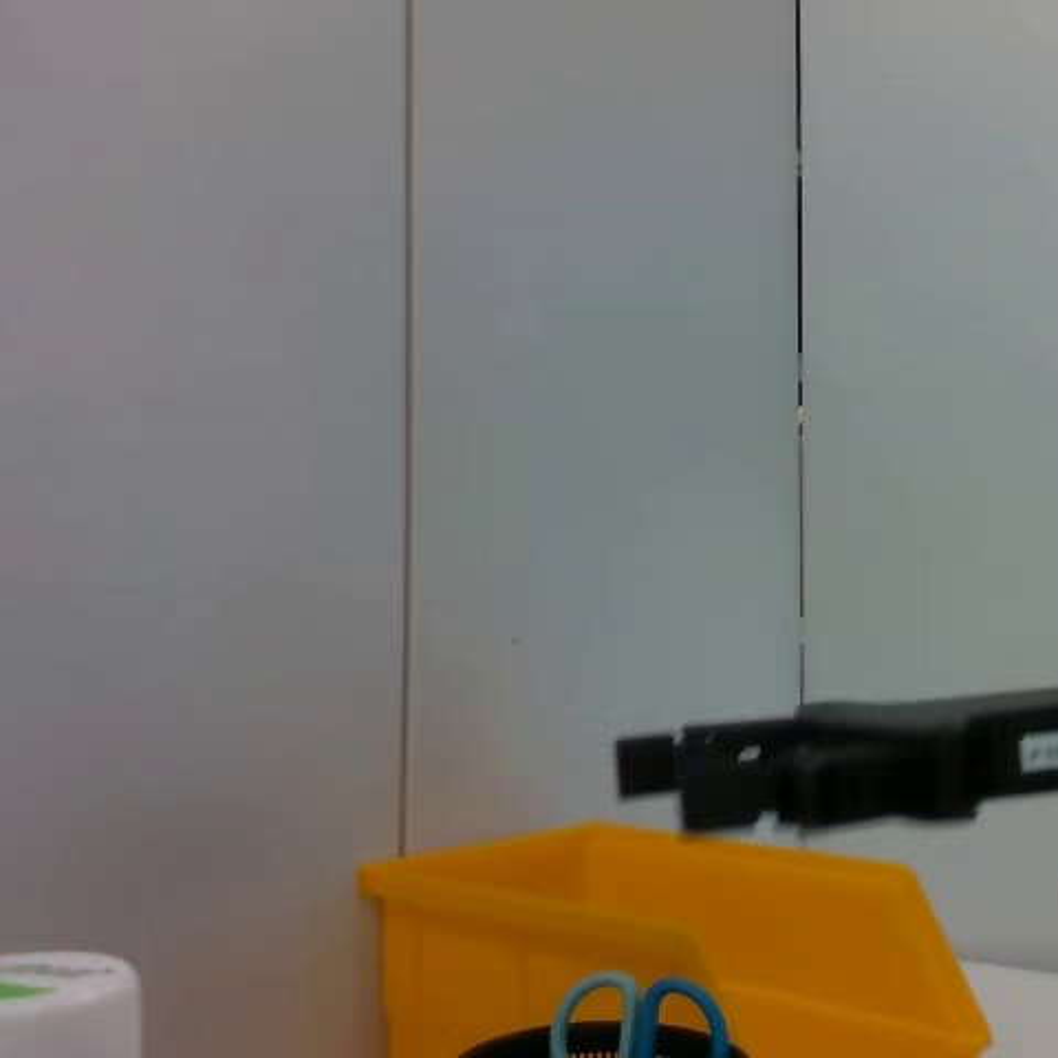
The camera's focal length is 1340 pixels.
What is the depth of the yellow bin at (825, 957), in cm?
53.8
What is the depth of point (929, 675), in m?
0.899
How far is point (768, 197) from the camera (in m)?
0.905
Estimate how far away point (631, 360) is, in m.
0.754
